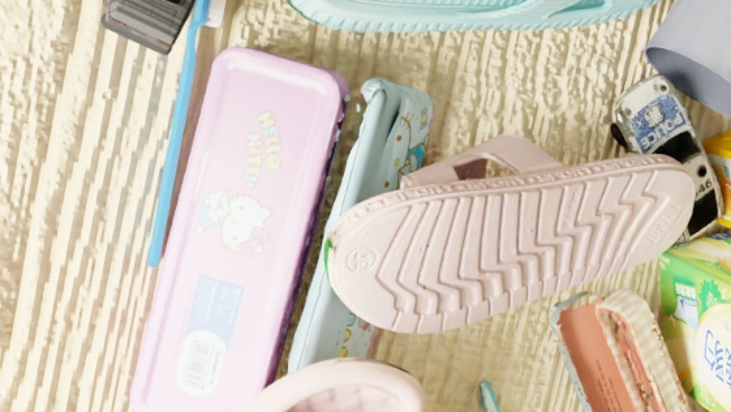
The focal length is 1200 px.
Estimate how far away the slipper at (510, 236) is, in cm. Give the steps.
Edges: (332, 287), (681, 163)
Real size parallel to the image plane ≈ 21.5 cm
Size in the image = √((681 − 332)² + (287 − 163)²) = 370 px
Depth = focal length × real size ÷ size in the image = 1200 × 21.5 ÷ 370 = 69.7 cm
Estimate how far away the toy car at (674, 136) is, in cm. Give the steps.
Edges: (625, 90), (717, 219)
Real size parallel to the image plane ≈ 10.0 cm
Size in the image = √((717 − 625)² + (219 − 90)²) = 158 px
Depth = focal length × real size ÷ size in the image = 1200 × 10.0 ÷ 158 = 75.9 cm
